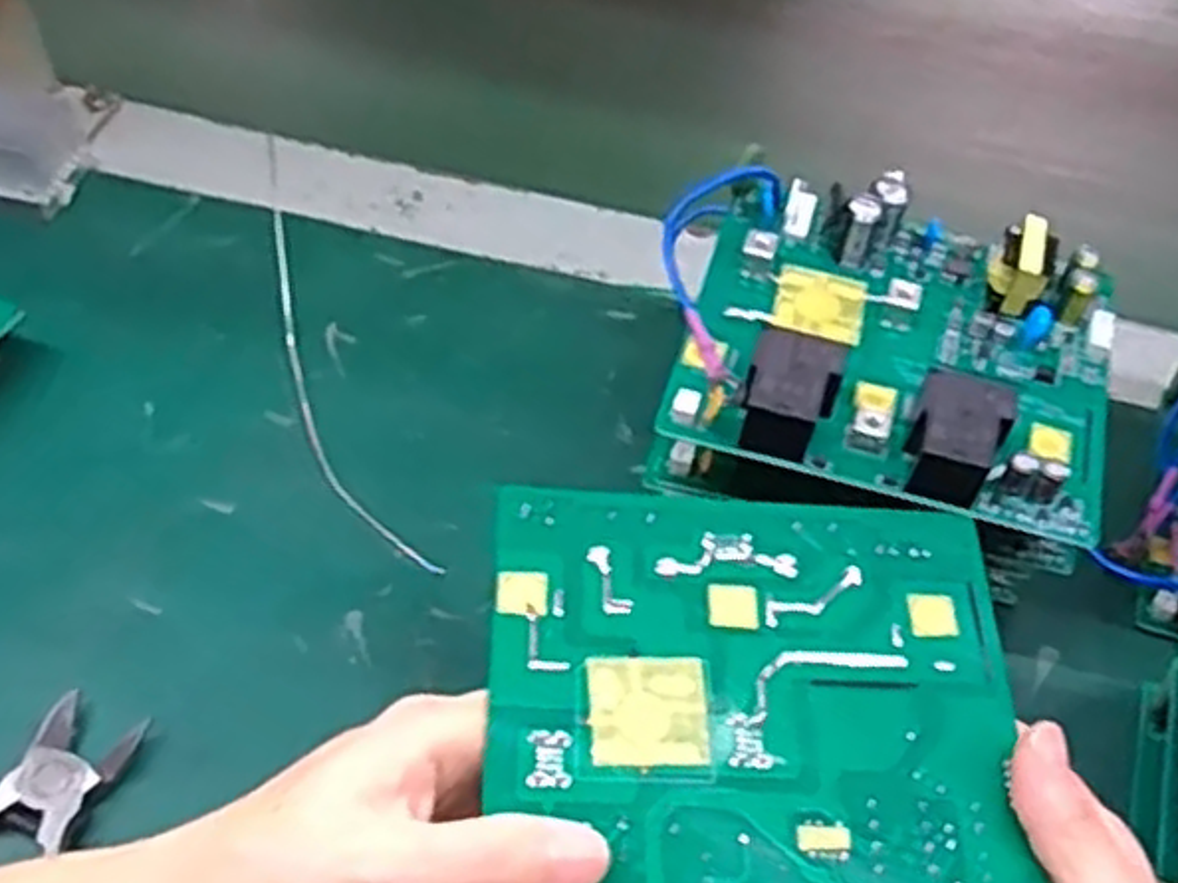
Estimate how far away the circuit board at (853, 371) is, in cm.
36.3
